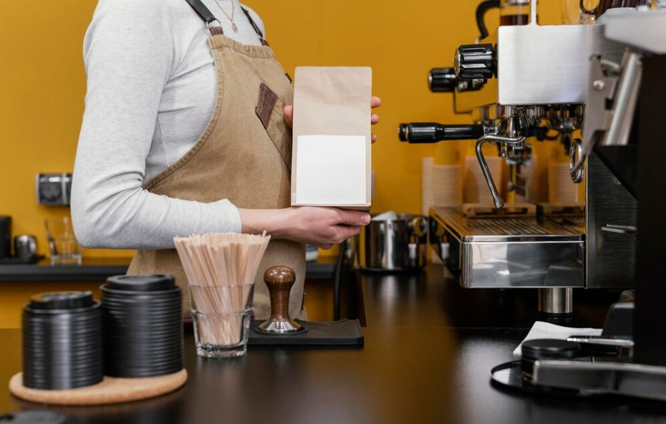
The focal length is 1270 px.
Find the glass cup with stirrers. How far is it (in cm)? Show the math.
Pixel: (221, 288)
Edge pixels: (220, 357), (221, 233)
Size in the image = sqrt((221 - 220)**2 + (357 - 233)**2) = 124 px
Physical size ~ 14.2 cm
Depth = focal length * physical size / size in the image = 1270 * 14.2 / 124 = 145.4 cm
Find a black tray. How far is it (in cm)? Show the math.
Pixel: (314, 334)
Edge pixels: (249, 336), (362, 332)
Size in the image = sqrt((362 - 249)**2 + (336 - 332)**2) = 113 px
Physical size ~ 14.3 cm
Depth = focal length * physical size / size in the image = 1270 * 14.3 / 113 = 160.7 cm
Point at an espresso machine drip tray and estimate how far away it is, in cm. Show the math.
Pixel: (507, 248)
Edge pixels: (430, 235), (583, 261)
Size in the image = sqrt((583 - 430)**2 + (261 - 235)**2) = 155 px
Physical size ~ 23.3 cm
Depth = focal length * physical size / size in the image = 1270 * 23.3 / 155 = 190.9 cm
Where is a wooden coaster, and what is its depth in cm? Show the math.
Pixel: (102, 389)
Edge pixels: (15, 395), (185, 381)
Size in the image = sqrt((185 - 15)**2 + (395 - 381)**2) = 171 px
Physical size ~ 18.3 cm
Depth = focal length * physical size / size in the image = 1270 * 18.3 / 171 = 135.9 cm
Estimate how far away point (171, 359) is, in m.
1.398
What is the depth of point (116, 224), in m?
1.664
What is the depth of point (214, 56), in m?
1.771
